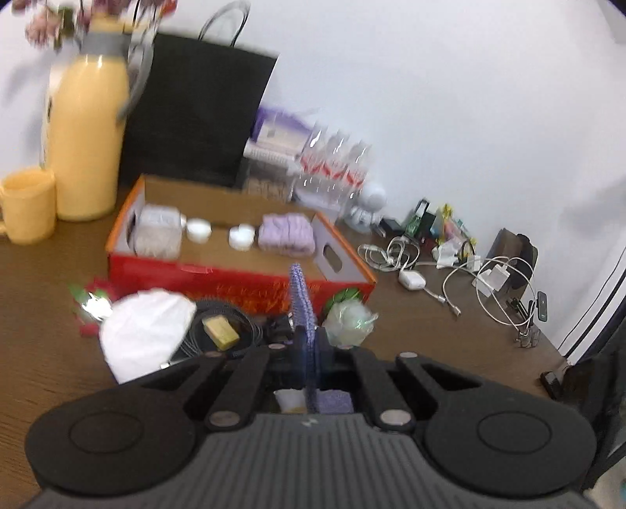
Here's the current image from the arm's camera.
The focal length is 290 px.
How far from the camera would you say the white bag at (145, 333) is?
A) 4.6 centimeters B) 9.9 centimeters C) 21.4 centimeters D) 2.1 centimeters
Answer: C) 21.4 centimeters
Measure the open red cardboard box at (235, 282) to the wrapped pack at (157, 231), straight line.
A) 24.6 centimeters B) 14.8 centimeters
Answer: B) 14.8 centimeters
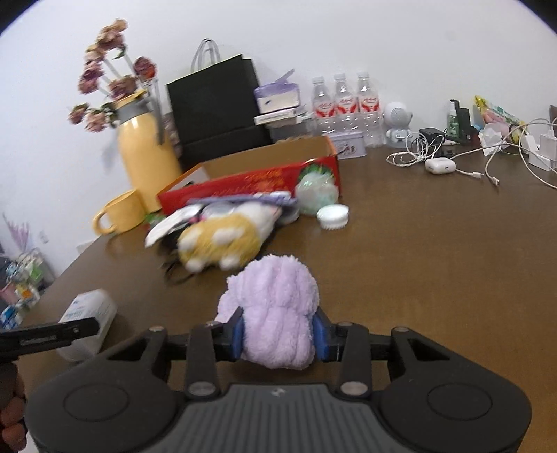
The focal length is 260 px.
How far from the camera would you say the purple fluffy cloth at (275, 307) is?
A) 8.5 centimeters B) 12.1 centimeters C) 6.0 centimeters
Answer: B) 12.1 centimeters
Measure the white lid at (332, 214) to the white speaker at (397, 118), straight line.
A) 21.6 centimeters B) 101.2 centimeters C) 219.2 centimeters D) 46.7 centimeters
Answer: D) 46.7 centimeters
